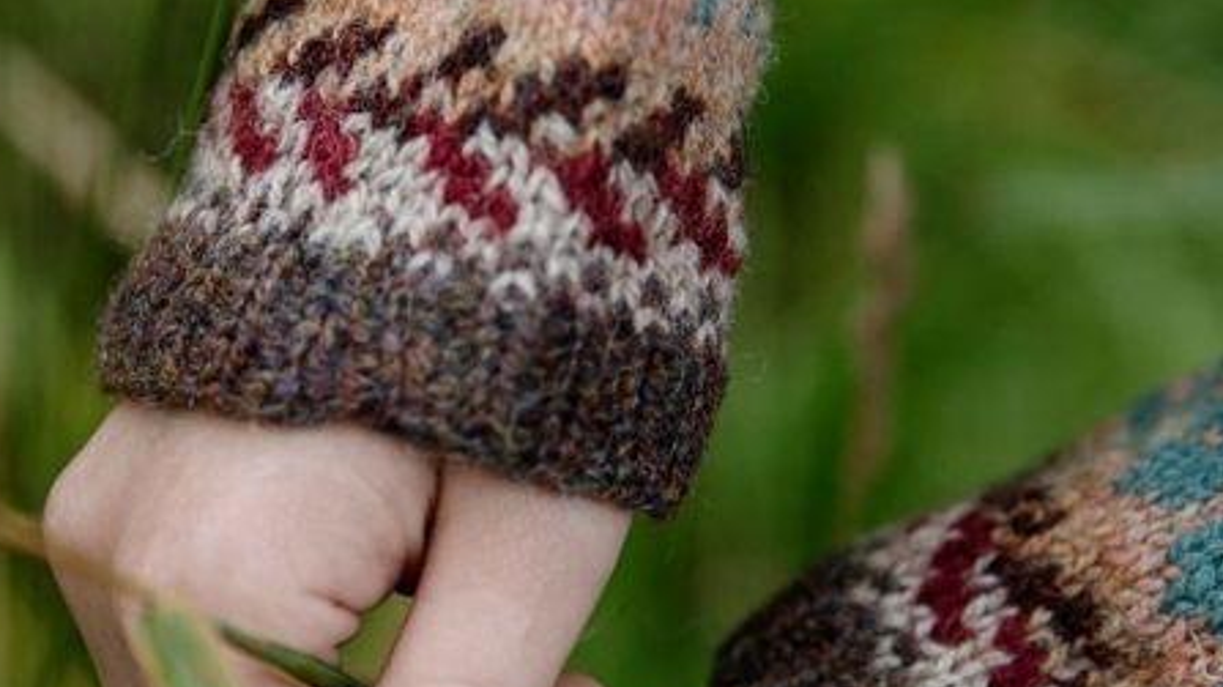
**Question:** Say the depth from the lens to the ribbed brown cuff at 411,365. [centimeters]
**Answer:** 48.2 cm

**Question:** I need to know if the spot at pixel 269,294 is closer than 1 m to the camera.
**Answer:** yes

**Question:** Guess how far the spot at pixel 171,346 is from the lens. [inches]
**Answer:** 19.7 in

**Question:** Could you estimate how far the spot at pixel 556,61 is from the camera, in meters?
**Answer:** 0.491 m

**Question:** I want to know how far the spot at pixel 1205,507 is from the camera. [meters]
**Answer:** 0.540 m

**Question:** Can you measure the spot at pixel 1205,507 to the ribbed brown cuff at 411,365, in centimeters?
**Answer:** 13.3 cm

